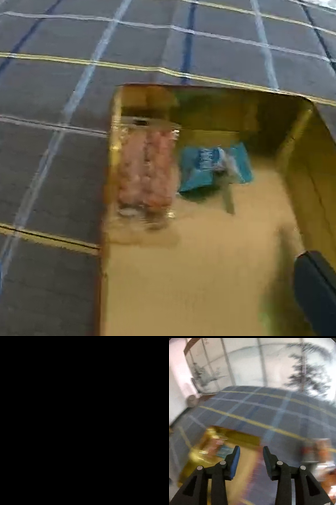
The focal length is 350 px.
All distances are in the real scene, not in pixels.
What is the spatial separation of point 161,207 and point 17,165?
12.8 cm

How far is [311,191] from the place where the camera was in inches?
11.45

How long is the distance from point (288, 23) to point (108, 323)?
1.703ft

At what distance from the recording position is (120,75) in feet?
1.20

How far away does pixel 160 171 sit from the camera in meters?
0.26

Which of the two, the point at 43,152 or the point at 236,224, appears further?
the point at 43,152

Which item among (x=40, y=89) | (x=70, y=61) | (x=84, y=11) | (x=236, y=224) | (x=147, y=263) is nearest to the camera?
(x=147, y=263)

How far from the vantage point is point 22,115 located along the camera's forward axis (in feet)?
1.02

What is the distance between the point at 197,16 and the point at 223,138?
0.26 m

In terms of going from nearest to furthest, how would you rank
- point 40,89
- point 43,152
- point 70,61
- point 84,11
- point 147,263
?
1. point 147,263
2. point 43,152
3. point 40,89
4. point 70,61
5. point 84,11

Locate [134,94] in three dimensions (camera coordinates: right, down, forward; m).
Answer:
(-0.027, -0.060, 0.281)

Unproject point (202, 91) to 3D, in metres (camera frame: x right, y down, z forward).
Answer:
(0.029, -0.064, 0.286)

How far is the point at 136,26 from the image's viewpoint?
448 mm

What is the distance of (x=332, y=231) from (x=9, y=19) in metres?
0.48

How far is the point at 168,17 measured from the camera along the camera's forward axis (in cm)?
47.6

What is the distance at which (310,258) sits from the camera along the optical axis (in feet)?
0.34

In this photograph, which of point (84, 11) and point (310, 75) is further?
point (84, 11)

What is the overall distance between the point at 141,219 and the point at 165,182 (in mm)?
31

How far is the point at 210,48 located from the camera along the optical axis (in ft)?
1.41

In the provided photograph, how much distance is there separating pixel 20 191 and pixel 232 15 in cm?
41.9

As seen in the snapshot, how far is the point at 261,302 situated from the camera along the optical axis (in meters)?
0.22

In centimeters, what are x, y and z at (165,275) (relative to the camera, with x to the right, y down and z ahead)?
(-0.1, 7.3, 22.9)

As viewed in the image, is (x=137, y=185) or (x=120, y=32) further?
(x=120, y=32)
